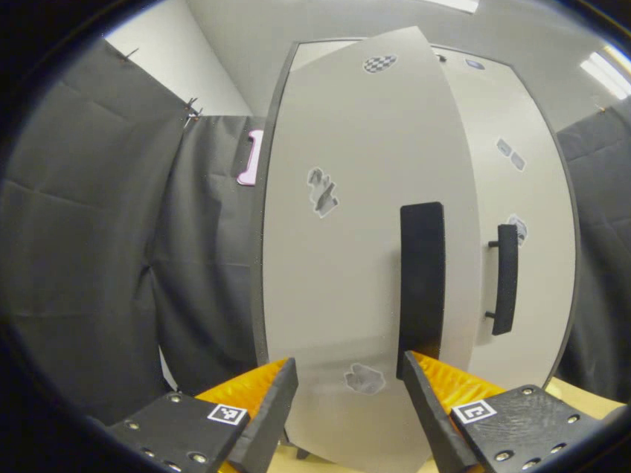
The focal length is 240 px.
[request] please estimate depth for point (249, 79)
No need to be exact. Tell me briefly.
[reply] Point (249, 79) appears at a camera distance of 2.12 meters.
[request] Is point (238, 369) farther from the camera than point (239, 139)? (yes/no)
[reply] no
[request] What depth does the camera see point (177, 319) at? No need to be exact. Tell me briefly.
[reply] The camera sees point (177, 319) at a depth of 0.78 meters.
